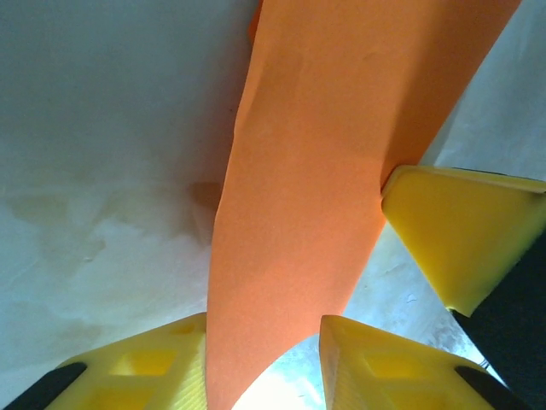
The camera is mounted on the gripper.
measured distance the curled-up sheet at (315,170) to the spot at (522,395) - 7.5 cm.
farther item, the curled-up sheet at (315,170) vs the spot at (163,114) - The curled-up sheet at (315,170).
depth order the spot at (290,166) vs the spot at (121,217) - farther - The spot at (290,166).
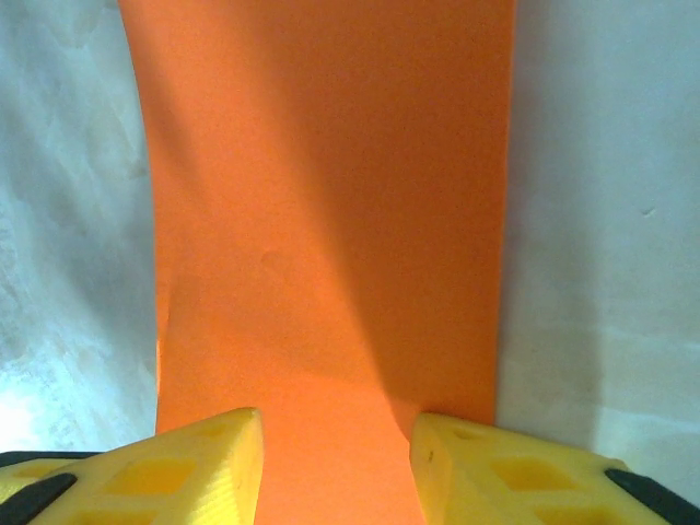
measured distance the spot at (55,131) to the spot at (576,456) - 18.7 cm.
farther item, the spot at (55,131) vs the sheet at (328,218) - The spot at (55,131).
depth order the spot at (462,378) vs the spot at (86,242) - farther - The spot at (86,242).
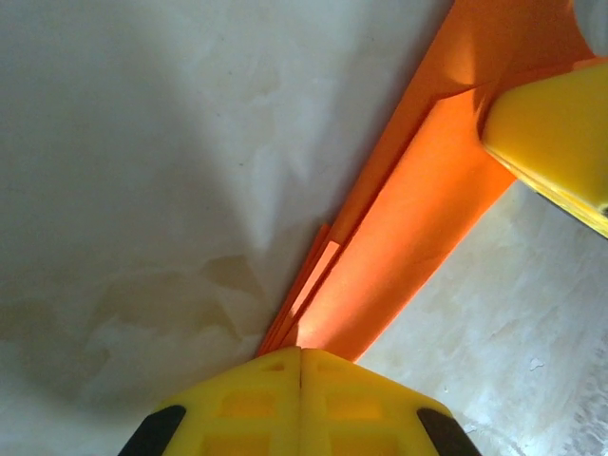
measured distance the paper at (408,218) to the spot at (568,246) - 11.4 cm.
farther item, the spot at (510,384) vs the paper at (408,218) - The spot at (510,384).
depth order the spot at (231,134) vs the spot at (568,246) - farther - The spot at (568,246).
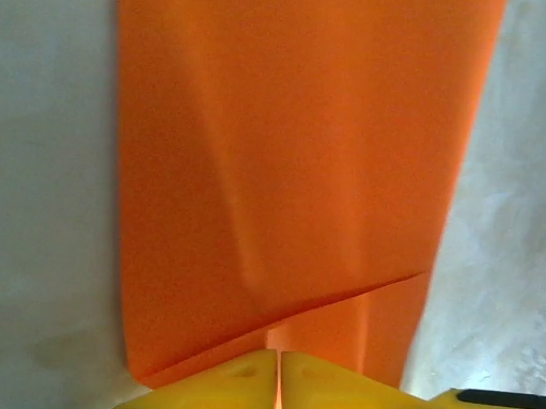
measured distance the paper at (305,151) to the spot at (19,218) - 5.1 cm.
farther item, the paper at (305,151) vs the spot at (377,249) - The spot at (377,249).
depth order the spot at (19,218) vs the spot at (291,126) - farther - The spot at (291,126).
